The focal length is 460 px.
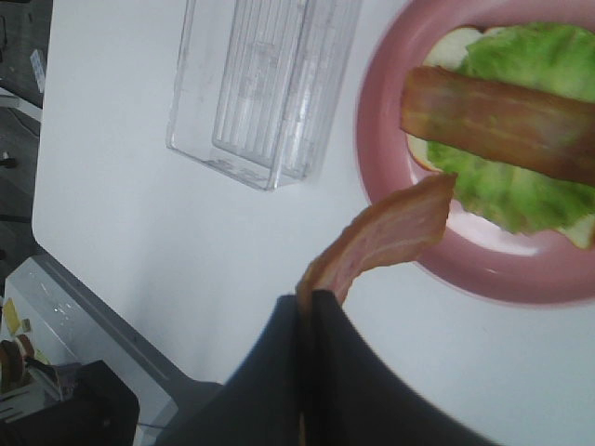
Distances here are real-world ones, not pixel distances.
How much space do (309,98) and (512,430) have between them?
0.931 ft

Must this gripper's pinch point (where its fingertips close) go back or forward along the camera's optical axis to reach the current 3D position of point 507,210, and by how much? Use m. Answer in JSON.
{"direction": "forward", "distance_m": 0.157}

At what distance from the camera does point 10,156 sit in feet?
9.32

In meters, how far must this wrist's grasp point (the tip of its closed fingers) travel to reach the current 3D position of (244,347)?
0.36

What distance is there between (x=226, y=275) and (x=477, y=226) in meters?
0.25

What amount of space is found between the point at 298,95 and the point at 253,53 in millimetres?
68

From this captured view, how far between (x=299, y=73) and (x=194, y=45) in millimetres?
121

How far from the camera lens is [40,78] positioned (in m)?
2.56

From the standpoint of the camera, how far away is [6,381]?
127.7 centimetres

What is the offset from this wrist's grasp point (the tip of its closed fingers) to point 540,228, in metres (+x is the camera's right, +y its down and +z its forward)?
(0.137, -0.019, 0.144)

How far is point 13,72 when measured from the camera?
2765 millimetres

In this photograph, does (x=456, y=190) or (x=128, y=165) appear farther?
(x=128, y=165)

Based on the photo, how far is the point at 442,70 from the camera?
0.958 ft

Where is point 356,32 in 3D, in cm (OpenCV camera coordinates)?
(4.6, -13.5, 36.3)

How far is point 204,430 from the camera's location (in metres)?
0.06

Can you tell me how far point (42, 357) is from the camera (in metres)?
1.31

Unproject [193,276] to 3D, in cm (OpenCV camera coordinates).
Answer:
(-11.1, 7.4, 49.5)

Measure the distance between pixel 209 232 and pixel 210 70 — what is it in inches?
6.38

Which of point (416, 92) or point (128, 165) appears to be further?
point (128, 165)

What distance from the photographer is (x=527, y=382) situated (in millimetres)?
300

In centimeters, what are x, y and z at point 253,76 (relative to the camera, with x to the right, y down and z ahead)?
(-4.1, -11.9, 42.7)

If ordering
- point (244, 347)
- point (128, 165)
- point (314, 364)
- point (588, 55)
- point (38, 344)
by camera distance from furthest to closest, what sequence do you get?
1. point (38, 344)
2. point (128, 165)
3. point (244, 347)
4. point (588, 55)
5. point (314, 364)

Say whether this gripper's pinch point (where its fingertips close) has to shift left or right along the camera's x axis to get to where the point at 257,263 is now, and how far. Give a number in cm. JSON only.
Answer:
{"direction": "left", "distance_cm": 3.8}

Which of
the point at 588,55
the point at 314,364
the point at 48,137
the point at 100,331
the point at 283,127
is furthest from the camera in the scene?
the point at 100,331

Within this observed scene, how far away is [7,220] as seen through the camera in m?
2.76

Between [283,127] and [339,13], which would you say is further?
[283,127]

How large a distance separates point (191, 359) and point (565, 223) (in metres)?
0.39
